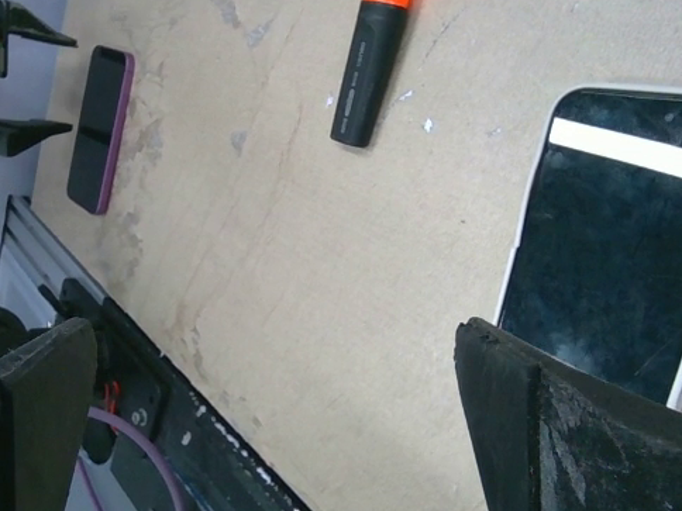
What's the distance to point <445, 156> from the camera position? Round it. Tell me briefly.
From the viewpoint of this photo, point <445, 156> is 12 in away.
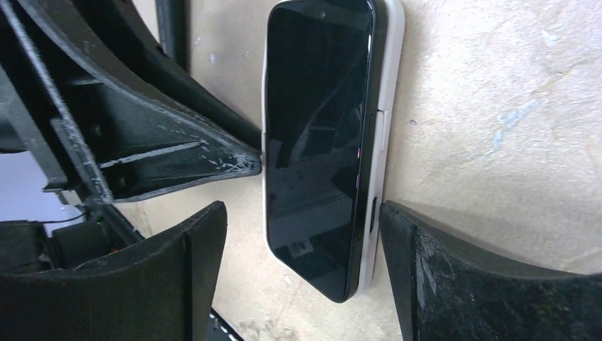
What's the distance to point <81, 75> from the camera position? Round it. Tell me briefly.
From the viewpoint of this photo, point <81, 75> is 5 in away.
